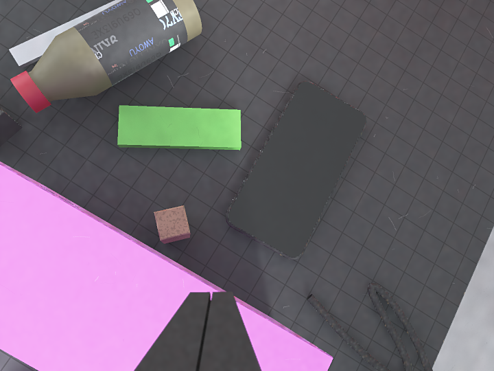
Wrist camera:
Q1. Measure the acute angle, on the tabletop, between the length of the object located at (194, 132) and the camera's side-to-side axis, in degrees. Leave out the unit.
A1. 1

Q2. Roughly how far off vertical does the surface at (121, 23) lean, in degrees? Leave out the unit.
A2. 85

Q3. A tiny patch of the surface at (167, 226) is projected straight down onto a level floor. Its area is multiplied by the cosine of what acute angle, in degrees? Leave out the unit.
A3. 0

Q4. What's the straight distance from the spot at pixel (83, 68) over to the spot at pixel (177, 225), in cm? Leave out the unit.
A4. 14

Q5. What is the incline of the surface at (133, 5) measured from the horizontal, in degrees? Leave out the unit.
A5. 15

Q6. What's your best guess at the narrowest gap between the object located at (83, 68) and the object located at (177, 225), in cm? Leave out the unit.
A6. 11

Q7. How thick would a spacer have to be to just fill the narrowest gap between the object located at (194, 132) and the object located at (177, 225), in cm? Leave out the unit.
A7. 6

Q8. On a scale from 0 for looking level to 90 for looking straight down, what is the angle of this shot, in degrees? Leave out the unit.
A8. 76

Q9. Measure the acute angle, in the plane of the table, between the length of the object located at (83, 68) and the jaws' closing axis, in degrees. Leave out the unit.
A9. 36

